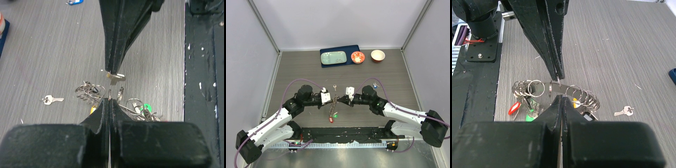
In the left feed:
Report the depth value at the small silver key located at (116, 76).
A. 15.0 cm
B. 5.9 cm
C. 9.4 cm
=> A
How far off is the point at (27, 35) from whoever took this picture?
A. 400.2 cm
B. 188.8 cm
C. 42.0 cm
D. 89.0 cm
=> C
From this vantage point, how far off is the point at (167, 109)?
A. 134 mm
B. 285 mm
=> B
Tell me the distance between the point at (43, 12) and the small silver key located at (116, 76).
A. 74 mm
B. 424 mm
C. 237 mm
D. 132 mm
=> B
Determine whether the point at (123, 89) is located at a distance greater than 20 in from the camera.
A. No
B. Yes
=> A
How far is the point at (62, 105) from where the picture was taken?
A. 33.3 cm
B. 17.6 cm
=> A
